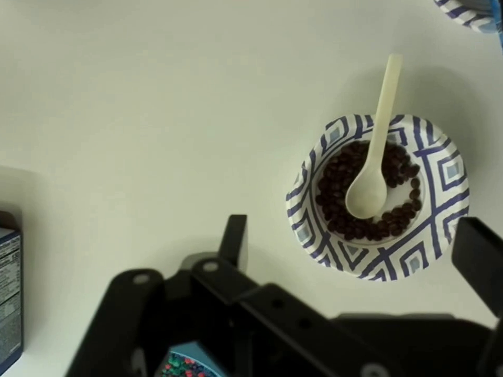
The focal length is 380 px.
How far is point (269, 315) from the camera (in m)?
0.087
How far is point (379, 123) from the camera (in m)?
0.298
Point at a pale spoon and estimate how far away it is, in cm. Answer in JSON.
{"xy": [371, 178], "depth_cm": 32.8}
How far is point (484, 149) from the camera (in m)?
0.339
